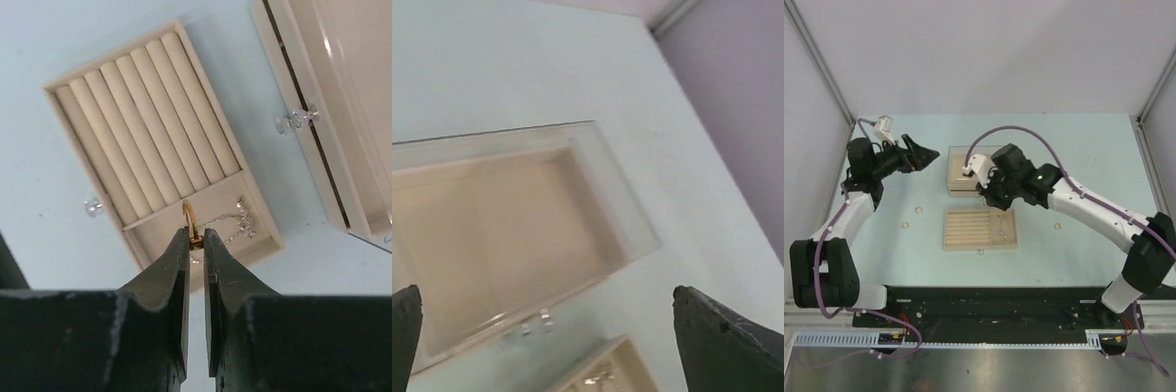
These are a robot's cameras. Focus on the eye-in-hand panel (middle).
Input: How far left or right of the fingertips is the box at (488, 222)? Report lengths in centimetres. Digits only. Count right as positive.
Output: -4.9
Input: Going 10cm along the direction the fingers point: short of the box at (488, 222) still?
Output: yes
